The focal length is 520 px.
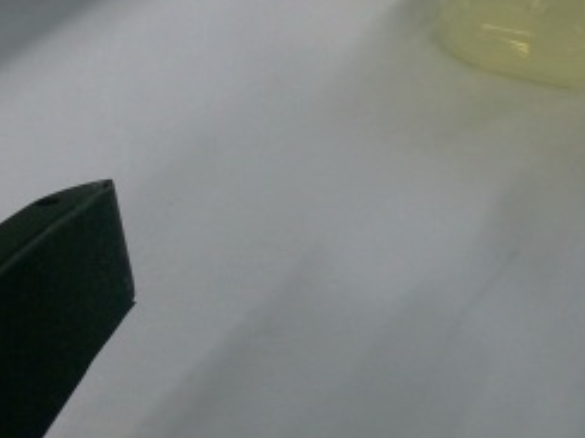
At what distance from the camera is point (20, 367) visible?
0.225 ft

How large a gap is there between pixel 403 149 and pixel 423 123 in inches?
0.44

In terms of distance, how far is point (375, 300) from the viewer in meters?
0.132

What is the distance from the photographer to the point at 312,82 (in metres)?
0.165

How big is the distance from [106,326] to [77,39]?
133mm

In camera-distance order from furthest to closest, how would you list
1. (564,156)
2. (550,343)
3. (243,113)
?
(243,113) → (564,156) → (550,343)

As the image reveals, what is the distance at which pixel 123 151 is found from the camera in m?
0.163

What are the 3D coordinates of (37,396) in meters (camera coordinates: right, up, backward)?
(-0.033, -0.023, -0.072)

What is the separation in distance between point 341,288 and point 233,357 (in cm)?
3.2

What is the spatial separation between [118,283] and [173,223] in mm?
59

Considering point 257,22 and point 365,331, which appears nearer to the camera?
point 365,331

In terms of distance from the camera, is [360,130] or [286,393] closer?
[286,393]

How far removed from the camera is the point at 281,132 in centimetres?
15.8

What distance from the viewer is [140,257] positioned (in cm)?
14.6

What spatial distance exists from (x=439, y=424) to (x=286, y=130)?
92 mm

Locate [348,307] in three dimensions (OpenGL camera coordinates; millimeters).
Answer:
(15, -23, -132)

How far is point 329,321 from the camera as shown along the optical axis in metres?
0.131

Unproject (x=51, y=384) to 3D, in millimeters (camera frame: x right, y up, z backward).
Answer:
(-33, -23, -75)

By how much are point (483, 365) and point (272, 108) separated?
96 mm

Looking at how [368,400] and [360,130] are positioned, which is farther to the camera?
[360,130]

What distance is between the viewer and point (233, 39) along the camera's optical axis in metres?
0.177

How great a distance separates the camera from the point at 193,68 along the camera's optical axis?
17.4 centimetres

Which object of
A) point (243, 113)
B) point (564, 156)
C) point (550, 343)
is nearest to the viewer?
point (550, 343)
